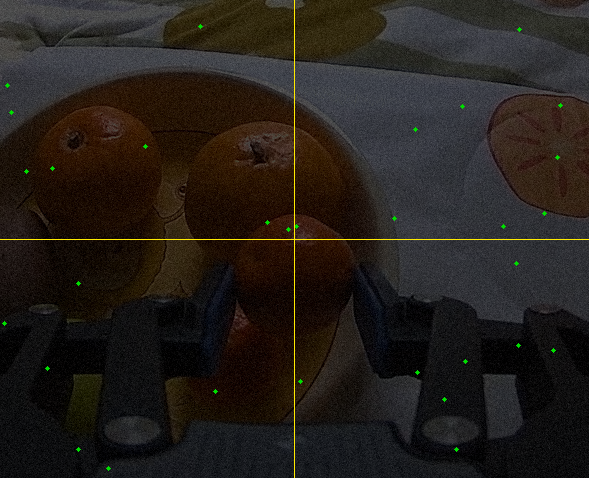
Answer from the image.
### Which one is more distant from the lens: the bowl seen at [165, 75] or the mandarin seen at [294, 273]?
The bowl

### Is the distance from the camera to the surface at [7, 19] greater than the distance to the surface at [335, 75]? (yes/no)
Yes

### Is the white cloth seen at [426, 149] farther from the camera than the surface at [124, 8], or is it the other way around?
The surface at [124, 8]

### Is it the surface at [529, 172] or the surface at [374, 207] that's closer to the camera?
The surface at [374, 207]

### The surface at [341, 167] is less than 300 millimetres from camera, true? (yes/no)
Yes

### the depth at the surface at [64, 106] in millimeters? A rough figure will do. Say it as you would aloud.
Two hundred forty millimetres

